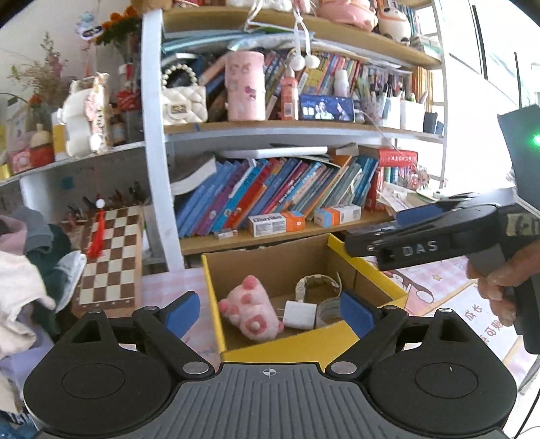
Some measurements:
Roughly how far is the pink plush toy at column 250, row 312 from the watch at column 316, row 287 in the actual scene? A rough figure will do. They're about 17 centimeters apart.
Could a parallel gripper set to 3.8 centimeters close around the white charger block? no
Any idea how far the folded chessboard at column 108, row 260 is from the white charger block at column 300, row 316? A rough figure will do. Close to 39 centimeters.
